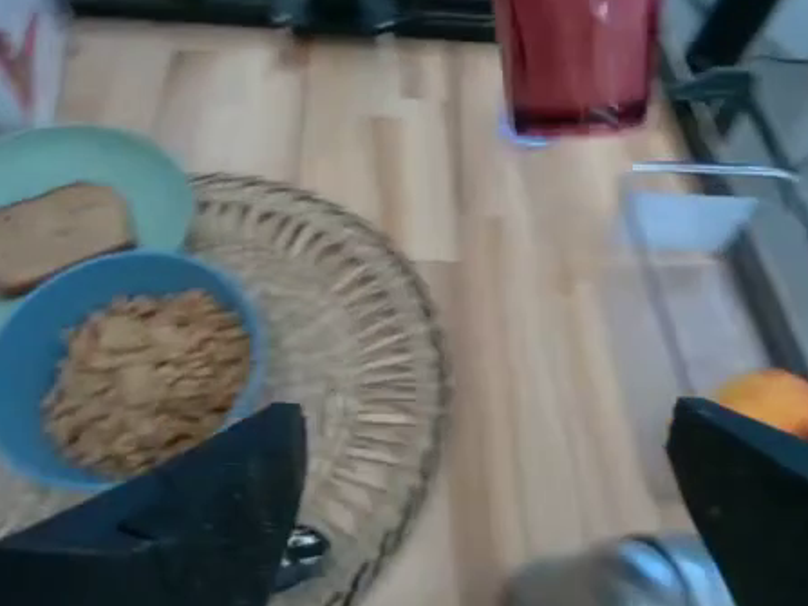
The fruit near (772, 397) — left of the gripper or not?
nope
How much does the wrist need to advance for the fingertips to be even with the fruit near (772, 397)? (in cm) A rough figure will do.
24
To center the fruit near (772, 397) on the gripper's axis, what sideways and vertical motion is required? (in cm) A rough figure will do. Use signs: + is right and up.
21, -13
